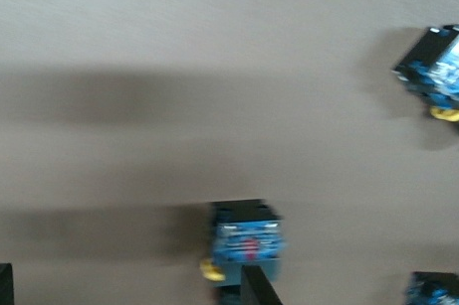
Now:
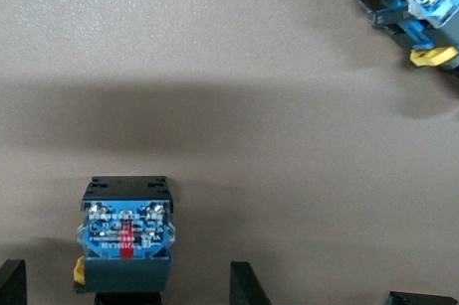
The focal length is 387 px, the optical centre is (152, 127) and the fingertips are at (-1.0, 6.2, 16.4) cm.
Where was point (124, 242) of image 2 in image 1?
[250, 250]
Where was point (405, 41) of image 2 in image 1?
[429, 101]
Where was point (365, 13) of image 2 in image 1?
[401, 81]
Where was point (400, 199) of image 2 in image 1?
[422, 206]
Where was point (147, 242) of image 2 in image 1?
[266, 249]
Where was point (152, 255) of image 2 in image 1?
[270, 257]
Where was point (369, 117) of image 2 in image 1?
[402, 151]
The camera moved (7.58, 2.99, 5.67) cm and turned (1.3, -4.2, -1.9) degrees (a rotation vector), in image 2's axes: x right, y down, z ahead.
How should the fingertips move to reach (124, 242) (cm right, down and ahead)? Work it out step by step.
Match in image 1: (250, 250)
Lens distortion: small
Corrected for the turn = (250, 250) rotated by (-1.3, 4.2, 1.9) degrees = (277, 266)
Parallax in x = 277 - 124 = 153 px
Pixels from centre = 277 - 152 = 125 px
Depth = (focal length * move right - pixels from centre * move ahead) / parallax = (387 * 7.58 - 125 * 5.67) / 153 = (2933.46 - 708.75) / 153 = 2224.71 / 153 = 14.5 cm
Right of the camera = (x - centre x) * depth / focal length = (124 - 152) * 14.5 / 387 = -1.0 cm
Down from the camera = (y - centre y) * depth / focal length = (242 - 127) * 14.5 / 387 = 4.3 cm
Offset = (right, down, depth) - fingertips = (-1.0, 4.3, 14.5) - (-1.0, 6.2, 16.4) = (0.0, -1.9, -1.9) cm
Would closing now pinch that exact spot? no
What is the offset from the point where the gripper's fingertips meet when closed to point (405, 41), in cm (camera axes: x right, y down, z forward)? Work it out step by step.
Match in image 1: (429, 101)
Lens distortion: small
Corrected for the turn = (429, 101) rotated by (-1.3, 4.2, 1.9) degrees = (475, 119)
Parallax in y = 119 - 41 = 78 px
Pixels from centre = 119 - 127 = -8 px
Depth = (focal length * move down - pixels from centre * move ahead) / parallax = (387 * 2.99 - (-8) * 5.67) / 78 = (1157.13 - (-45.36)) / 78 = 1202.49 / 78 = 15.4 cm
Right of the camera ~ 10.2 cm
Down from the camera ~ -3.5 cm
Offset = (right, down, depth) - fingertips = (10.2, -3.5, 15.4) - (-1.0, 6.2, 16.4) = (11.2, -9.7, -1.0) cm
Would closing now pinch that exact spot? no
